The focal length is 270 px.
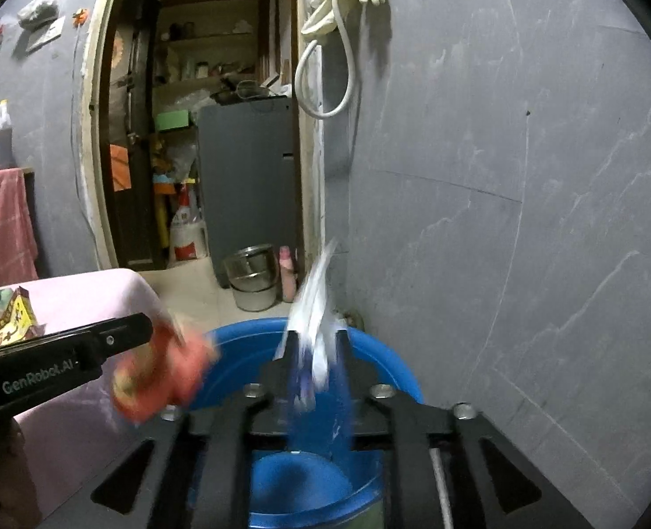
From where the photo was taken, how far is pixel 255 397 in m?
0.075

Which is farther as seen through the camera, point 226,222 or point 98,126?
point 226,222

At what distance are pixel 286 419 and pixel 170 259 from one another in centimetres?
178.1

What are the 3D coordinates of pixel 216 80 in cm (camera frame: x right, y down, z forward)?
(-77.8, -135.8, 154.9)

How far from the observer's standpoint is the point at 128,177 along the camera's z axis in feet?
3.917

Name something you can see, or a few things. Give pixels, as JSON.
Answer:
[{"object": "thin white-and-blue plastic packet", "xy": [313, 327]}]

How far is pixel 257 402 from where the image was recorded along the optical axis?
2.88 inches

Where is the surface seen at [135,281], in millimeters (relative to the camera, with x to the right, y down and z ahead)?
(-250, 21, 295)

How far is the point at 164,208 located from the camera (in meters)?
1.484

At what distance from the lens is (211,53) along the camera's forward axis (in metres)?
1.472

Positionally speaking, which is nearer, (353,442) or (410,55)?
(353,442)

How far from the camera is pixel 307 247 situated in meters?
0.950

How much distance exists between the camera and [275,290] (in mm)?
1095

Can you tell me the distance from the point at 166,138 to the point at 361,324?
174.1 centimetres

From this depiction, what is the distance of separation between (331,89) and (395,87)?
254mm

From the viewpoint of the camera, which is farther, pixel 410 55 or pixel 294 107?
pixel 294 107

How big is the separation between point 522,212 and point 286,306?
0.942 meters

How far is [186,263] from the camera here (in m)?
1.538
